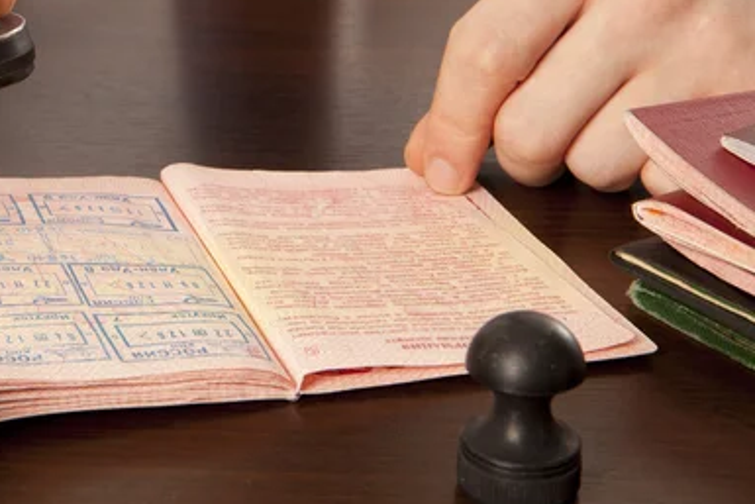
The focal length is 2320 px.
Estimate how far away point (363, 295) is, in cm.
53.6
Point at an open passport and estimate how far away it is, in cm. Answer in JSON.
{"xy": [189, 289], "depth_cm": 53.6}
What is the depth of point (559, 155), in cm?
61.5
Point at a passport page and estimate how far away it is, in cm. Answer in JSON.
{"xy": [383, 271], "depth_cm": 55.2}
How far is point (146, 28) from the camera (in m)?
0.783
